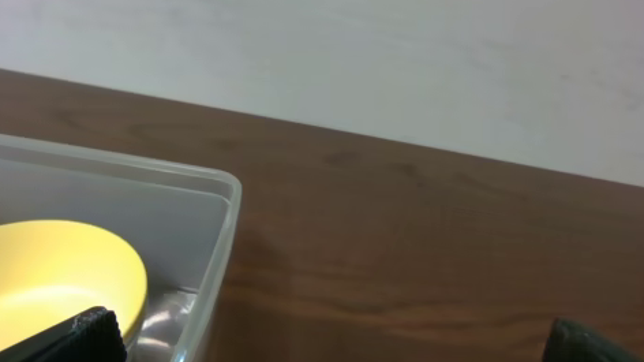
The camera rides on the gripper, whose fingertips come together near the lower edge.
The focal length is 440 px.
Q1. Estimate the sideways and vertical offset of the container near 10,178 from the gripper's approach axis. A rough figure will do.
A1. left: 20 centimeters and down: 4 centimeters

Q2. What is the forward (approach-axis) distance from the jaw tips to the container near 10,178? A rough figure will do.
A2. 18 centimeters

